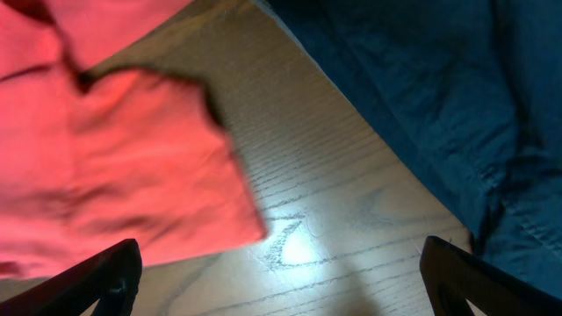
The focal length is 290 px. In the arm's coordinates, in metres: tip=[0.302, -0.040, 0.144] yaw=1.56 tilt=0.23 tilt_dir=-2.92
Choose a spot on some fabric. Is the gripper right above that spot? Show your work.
Fabric: pixel (119, 170)
Spot straight below the gripper: (289, 160)
Gap right in the picture ≈ -0.155 m
Gap up in the picture ≈ -0.013 m
Picture right, in the arm's axes = (cos(yaw), sin(yaw)) = (cos(1.56), sin(1.56)) = (0.011, 1.000)
Picture up, in the arm's axes = (-sin(yaw), cos(yaw)) = (-1.000, 0.011)
Move = gap right · picture right + gap up · picture up = -0.155 · (0.011, 1.000) + (-0.013) · (-1.000, 0.011) = (0.011, -0.155) m
Goal = tip + move = (0.302, -0.040) + (0.011, -0.155) = (0.313, -0.195) m
Distance to move = √(0.011² + (-0.155)²) = 0.155 m
Lined up (within 0.02 m)? 0.155 ≥ 0.02, so no
